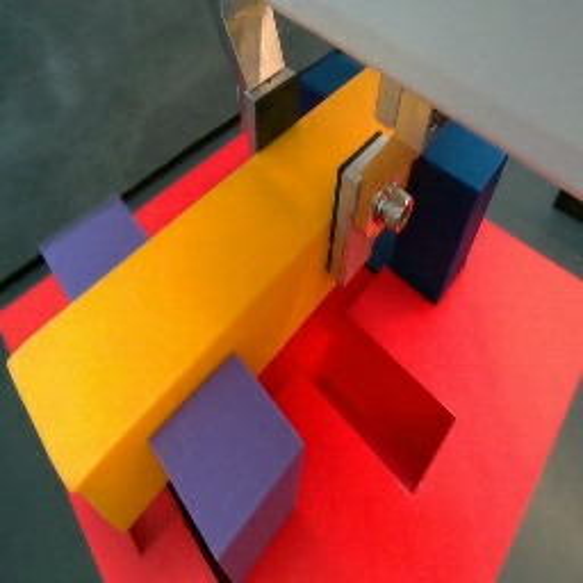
What's the depth of the spot at (201, 178) in this frame (inches)? Answer in JSON.
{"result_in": 9.5}
What is the distance between the camera and the spot at (467, 244) (inches)? Answer in JSON.
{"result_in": 6.9}
Is it the spot at (46, 306) or the spot at (158, 30) that's closer to the camera? Answer in JSON.
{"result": "spot at (46, 306)"}
Let me check the distance from the spot at (340, 99) to the spot at (110, 224). Use inches. Answer in JSON.
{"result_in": 4.1}
How far do you reckon the spot at (103, 124) is from the spot at (158, 30) (inches)? Answer in JSON.
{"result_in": 3.4}
